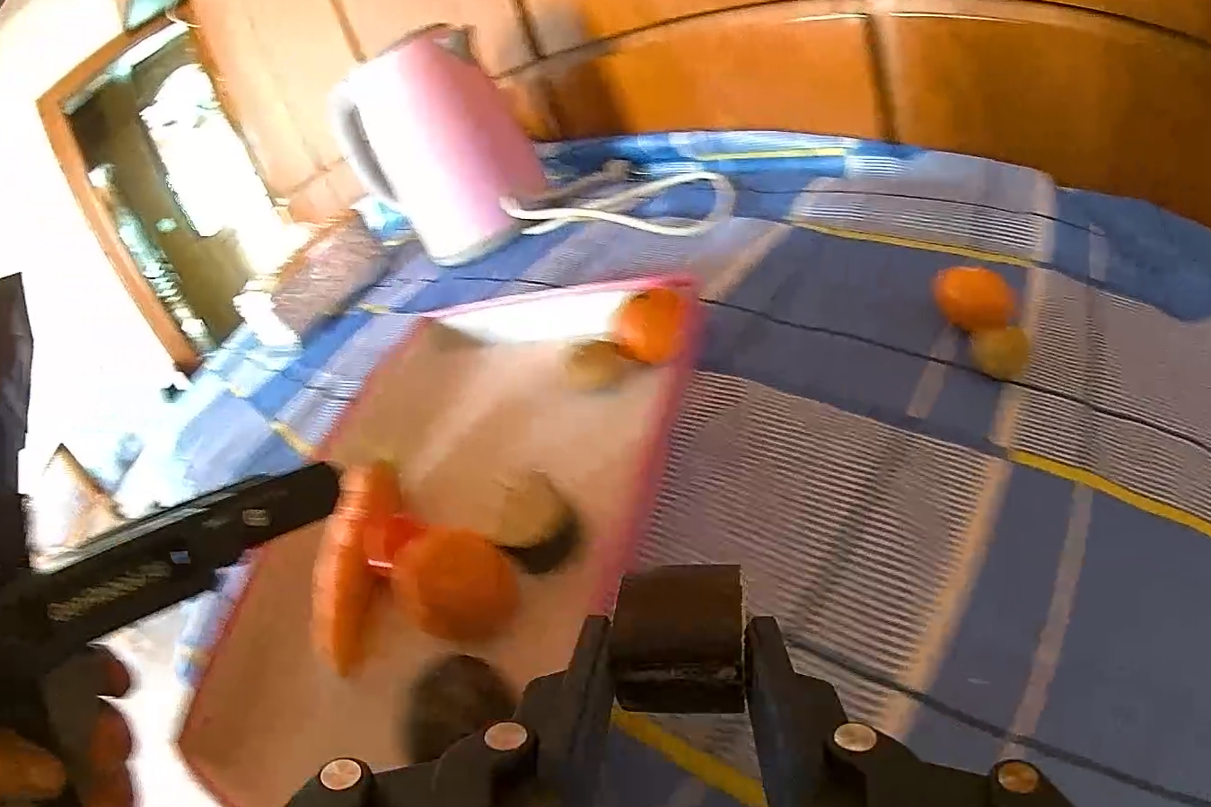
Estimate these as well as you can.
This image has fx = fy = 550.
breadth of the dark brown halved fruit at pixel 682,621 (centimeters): 2.8
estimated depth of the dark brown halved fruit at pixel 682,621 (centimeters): 11.4
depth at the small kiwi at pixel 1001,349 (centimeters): 20.6
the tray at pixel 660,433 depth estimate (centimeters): 21.0
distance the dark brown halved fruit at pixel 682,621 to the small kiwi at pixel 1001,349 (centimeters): 18.9
